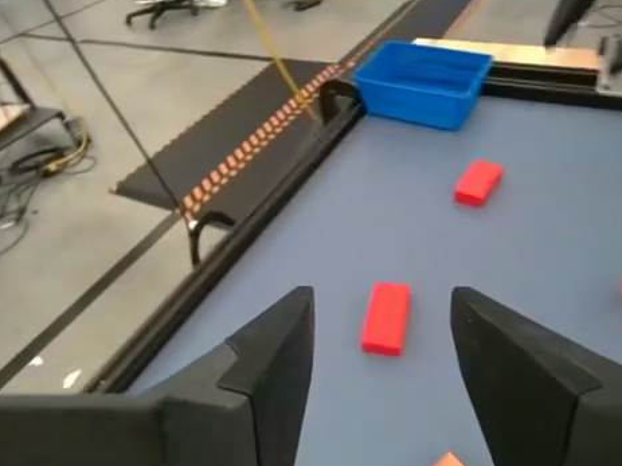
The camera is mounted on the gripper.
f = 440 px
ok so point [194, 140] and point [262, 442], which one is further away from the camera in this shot Point [194, 140]
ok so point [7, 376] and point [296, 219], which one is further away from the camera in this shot Point [7, 376]
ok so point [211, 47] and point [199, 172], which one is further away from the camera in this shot Point [211, 47]
